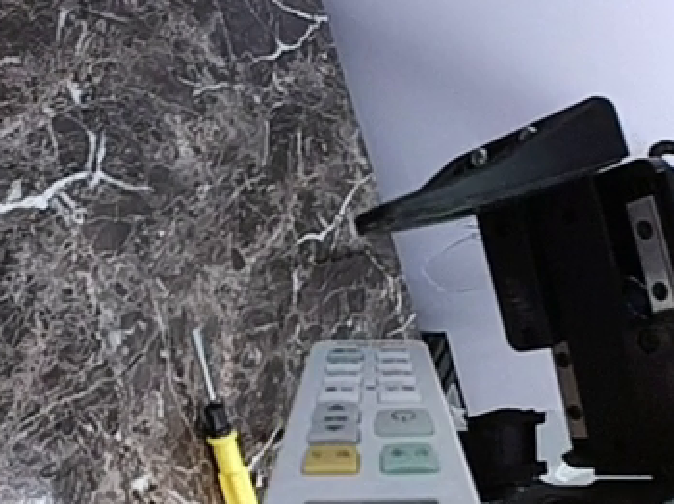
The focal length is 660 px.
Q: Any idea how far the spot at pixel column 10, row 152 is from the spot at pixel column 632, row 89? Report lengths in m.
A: 0.604 metres
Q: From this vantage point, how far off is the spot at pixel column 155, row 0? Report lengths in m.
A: 0.414 metres
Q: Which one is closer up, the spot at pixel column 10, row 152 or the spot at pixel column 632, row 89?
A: the spot at pixel column 10, row 152
